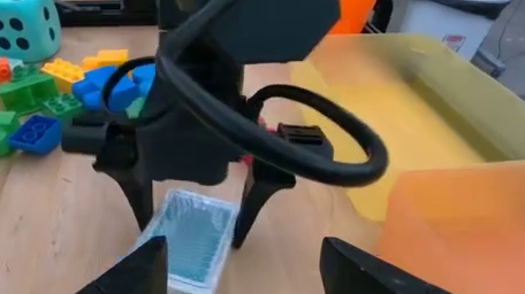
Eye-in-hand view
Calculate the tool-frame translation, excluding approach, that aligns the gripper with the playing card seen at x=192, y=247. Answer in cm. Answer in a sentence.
The alignment correction needed for the playing card seen at x=192, y=247 in gripper coordinates is 2.7cm to the left and 9.1cm down.
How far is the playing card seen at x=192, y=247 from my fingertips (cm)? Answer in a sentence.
The gap between the jaw tips and the playing card seen at x=192, y=247 is about 18.8cm.
